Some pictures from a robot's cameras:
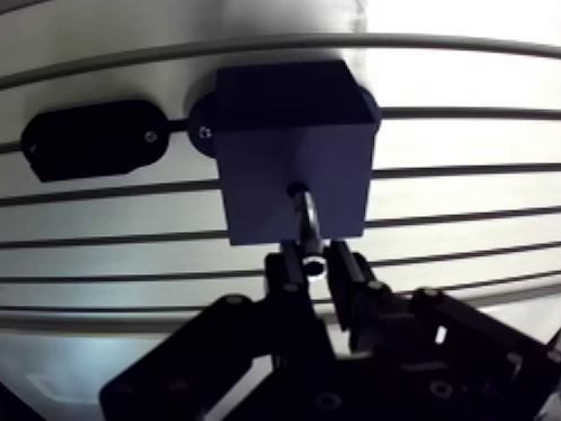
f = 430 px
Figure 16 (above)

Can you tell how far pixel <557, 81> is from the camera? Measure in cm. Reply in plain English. It's roughly 24.8 centimetres from the lens.
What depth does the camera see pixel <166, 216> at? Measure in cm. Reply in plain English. Close to 31.2 centimetres.
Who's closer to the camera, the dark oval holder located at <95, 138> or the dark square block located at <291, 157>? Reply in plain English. The dark square block, it seems.
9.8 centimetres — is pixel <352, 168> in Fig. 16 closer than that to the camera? no
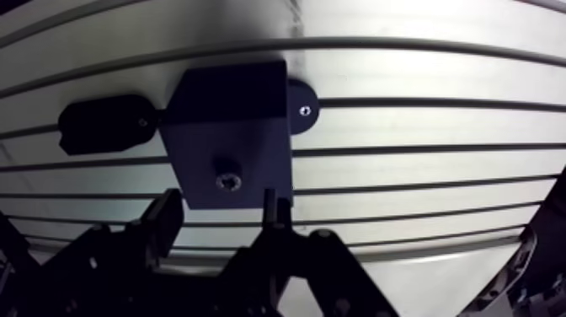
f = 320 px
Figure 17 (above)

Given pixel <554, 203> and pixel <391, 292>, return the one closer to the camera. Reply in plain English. Pixel <391, 292>.
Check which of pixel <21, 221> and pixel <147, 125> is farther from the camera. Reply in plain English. Pixel <21, 221> is farther.
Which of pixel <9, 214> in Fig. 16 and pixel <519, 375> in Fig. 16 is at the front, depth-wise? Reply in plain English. Pixel <519, 375> in Fig. 16.
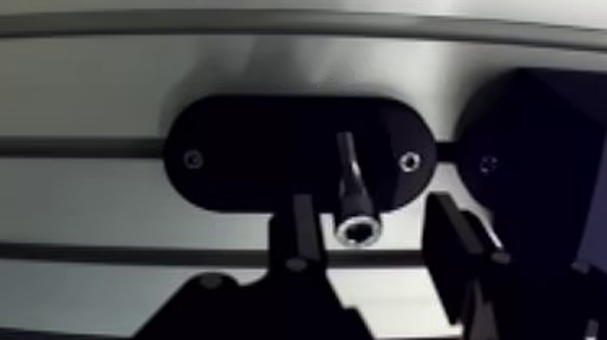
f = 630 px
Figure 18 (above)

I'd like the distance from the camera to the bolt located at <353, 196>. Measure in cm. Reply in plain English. Around 18.7 centimetres.
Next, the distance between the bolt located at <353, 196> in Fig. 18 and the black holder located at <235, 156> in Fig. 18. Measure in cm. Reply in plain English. roughly 5.7 centimetres
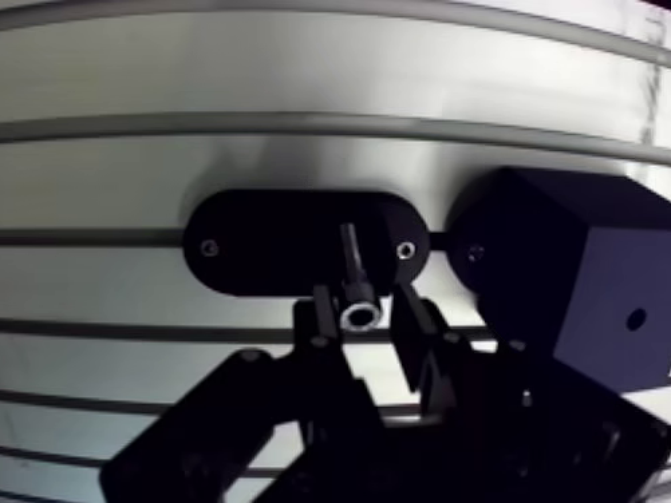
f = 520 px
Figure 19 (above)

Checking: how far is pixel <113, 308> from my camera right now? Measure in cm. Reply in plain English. It's roughly 22.4 centimetres from the lens.
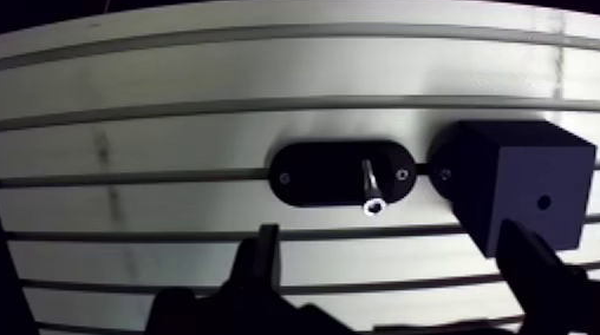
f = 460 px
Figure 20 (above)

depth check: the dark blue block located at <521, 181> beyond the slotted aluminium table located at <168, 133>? no
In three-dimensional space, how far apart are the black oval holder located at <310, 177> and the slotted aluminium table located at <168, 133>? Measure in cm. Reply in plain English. Looks like 10.6 centimetres.
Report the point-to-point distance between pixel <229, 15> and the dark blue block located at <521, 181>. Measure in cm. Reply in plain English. Just about 21.5 centimetres.
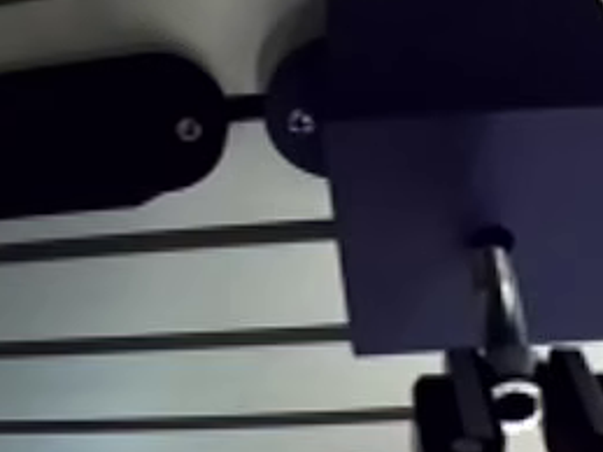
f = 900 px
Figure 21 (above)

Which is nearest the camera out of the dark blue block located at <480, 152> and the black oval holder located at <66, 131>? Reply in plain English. The dark blue block, it seems.
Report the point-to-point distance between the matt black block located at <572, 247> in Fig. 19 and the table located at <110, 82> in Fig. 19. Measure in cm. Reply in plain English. Looks like 18.3 centimetres.
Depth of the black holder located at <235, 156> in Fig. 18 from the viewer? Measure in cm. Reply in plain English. I'd say 22.5 centimetres.
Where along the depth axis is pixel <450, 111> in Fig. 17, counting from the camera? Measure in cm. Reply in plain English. I'd say 24.2 centimetres.
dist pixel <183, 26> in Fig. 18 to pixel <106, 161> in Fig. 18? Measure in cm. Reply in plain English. approx 6.2 centimetres
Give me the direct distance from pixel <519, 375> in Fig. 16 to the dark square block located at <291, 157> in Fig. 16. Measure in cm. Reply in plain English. The distance is about 13.5 centimetres.
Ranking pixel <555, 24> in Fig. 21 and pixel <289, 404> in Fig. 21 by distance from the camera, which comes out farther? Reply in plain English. pixel <289, 404> in Fig. 21
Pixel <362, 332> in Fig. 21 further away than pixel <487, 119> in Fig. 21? yes
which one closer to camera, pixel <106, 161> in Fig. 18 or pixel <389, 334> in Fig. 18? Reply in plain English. It looks like pixel <106, 161> in Fig. 18 is nearer.
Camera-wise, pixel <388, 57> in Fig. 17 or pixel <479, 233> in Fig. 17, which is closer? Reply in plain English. Pixel <388, 57> in Fig. 17 is closer.
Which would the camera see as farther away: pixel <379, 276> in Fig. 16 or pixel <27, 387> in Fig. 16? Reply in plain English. Pixel <27, 387> in Fig. 16 is the more distant one.
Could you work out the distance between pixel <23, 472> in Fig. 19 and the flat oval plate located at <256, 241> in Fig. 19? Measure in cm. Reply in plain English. About 23.6 centimetres, straight-line.
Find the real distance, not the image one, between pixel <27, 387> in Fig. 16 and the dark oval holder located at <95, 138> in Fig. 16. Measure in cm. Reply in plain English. About 47.6 centimetres apart.
